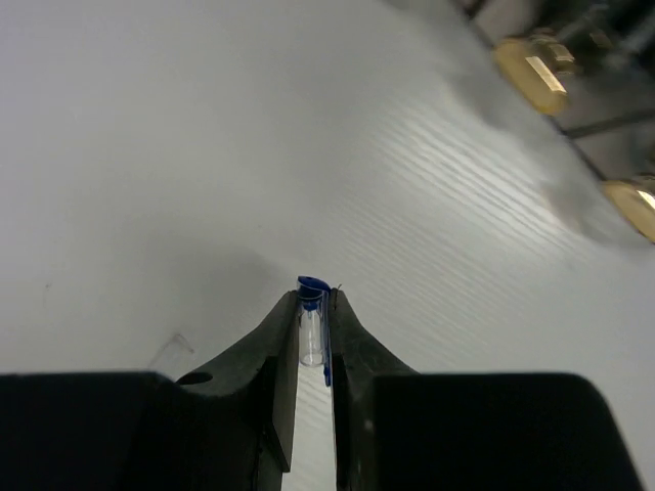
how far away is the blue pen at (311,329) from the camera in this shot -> about 138 millimeters
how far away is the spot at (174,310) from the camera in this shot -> about 226 millimeters
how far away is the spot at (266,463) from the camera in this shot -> about 71 millimeters
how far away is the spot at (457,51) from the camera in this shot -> about 208 millimeters
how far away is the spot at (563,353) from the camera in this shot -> about 225 millimeters
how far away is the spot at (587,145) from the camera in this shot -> about 197 millimeters
